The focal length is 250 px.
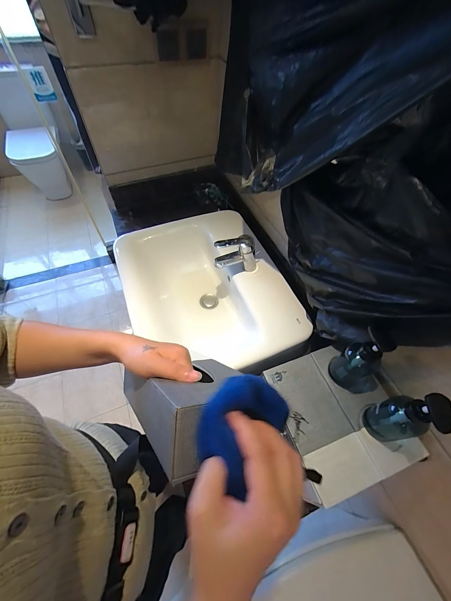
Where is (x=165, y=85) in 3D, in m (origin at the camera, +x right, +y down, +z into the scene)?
(-0.216, -0.780, 0.909)

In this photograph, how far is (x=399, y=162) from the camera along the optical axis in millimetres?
326

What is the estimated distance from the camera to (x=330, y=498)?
1.421ft

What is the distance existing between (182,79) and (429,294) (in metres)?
0.975

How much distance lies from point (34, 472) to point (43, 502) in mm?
25

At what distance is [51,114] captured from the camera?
1.633 metres

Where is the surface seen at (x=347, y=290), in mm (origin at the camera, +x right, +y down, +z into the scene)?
(236, -19, 485)

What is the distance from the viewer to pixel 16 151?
64.23 inches

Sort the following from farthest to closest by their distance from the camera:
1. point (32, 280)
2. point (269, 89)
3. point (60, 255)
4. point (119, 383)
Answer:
point (60, 255), point (32, 280), point (119, 383), point (269, 89)

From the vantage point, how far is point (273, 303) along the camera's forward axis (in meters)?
0.706

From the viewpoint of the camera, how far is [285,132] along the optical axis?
1.596ft

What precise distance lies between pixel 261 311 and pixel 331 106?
475 mm

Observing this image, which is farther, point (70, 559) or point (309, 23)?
point (309, 23)

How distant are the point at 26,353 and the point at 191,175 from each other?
926 mm

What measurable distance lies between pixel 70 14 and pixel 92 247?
4.588 ft

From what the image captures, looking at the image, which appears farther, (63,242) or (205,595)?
(63,242)

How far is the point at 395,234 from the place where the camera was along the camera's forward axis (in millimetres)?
364

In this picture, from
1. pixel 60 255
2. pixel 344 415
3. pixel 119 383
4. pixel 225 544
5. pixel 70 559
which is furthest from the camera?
pixel 60 255

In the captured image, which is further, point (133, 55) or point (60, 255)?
point (60, 255)

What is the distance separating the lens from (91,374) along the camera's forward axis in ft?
4.199

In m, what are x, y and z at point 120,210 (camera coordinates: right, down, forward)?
(-0.419, -0.357, 0.998)

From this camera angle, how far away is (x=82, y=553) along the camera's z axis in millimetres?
256

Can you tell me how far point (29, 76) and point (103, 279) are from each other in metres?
1.069
